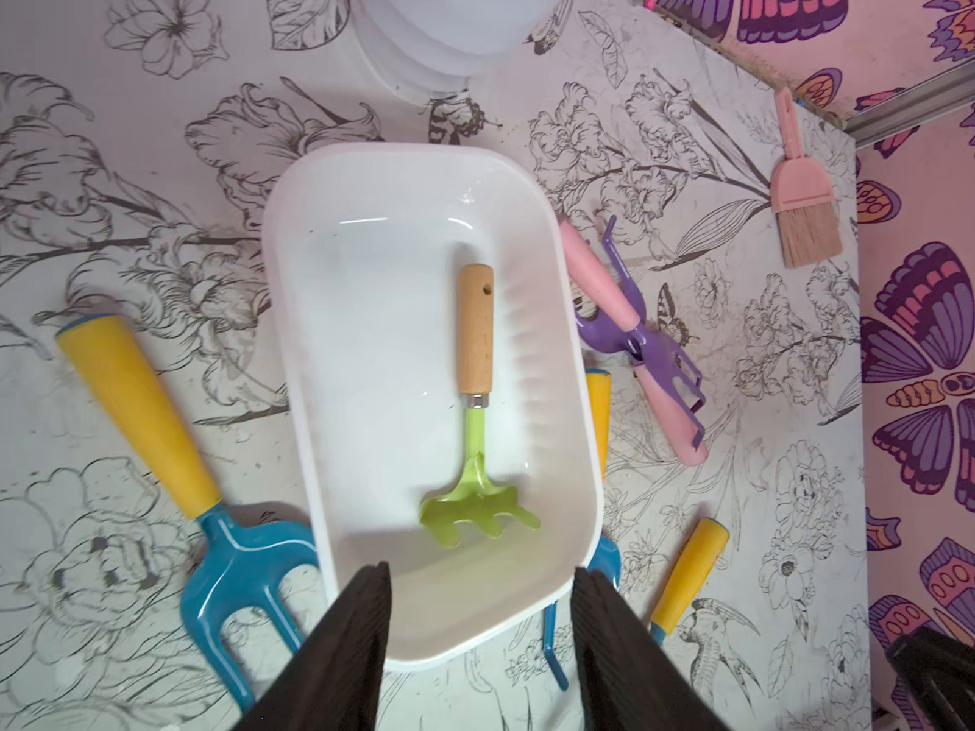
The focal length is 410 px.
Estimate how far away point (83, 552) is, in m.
0.199
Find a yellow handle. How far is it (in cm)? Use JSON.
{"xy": [99, 346], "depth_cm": 18.8}
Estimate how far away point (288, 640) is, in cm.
22.9
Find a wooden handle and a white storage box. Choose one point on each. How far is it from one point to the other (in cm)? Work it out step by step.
Wooden handle: pixel (476, 278), depth ≈ 26.4 cm
White storage box: pixel (379, 217), depth ≈ 26.1 cm
Difference across the image ≈ 7.1 cm
Depth difference = 26.4 - 26.1 = 0.3 cm
Straight-line distance = √(difference across the image² + depth difference²) = √(7.1² + 0.3²) = 7.1 cm
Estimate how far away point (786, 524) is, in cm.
44.1
